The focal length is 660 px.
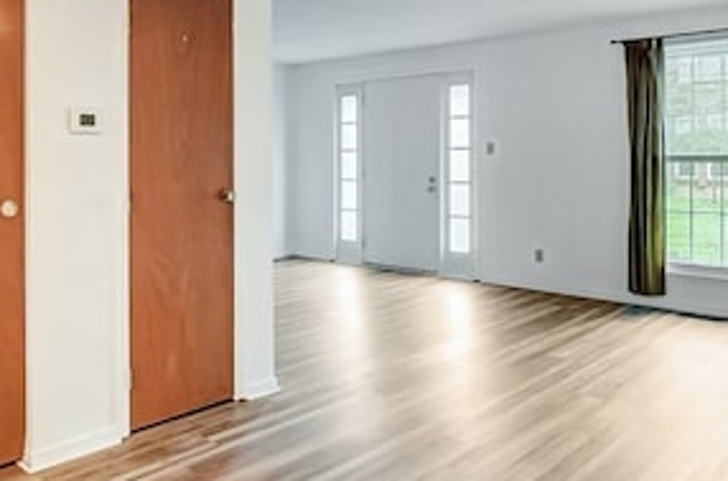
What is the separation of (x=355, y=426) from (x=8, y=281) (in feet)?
5.66

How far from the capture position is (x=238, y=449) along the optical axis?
119 inches

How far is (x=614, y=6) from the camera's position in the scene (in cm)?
535

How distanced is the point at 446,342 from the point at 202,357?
198cm

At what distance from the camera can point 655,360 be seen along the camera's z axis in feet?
15.2

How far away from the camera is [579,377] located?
420 cm

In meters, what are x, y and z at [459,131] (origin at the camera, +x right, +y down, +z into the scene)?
(0.92, -1.17, 7.11)

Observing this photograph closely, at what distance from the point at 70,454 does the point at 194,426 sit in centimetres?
61

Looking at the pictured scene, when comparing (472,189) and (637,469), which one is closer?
(637,469)

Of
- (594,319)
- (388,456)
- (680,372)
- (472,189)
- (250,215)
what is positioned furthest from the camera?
(472,189)

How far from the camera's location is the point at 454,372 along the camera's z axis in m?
4.18

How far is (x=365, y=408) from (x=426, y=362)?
0.89 meters

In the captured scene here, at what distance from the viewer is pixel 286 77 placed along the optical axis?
8294 mm

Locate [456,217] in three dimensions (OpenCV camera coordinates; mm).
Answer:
(885, -278, 7238)

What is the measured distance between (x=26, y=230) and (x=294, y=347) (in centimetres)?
234

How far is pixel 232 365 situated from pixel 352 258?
458 centimetres

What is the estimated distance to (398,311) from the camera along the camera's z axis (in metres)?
5.70

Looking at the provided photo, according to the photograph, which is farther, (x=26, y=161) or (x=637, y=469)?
(x=637, y=469)

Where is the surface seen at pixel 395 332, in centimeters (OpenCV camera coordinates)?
(17, 64, 507)

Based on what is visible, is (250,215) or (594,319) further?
(594,319)

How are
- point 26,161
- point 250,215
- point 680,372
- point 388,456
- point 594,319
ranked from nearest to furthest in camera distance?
1. point 26,161
2. point 388,456
3. point 250,215
4. point 680,372
5. point 594,319

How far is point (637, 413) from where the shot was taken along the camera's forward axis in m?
3.70

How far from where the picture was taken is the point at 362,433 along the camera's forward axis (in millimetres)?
3236
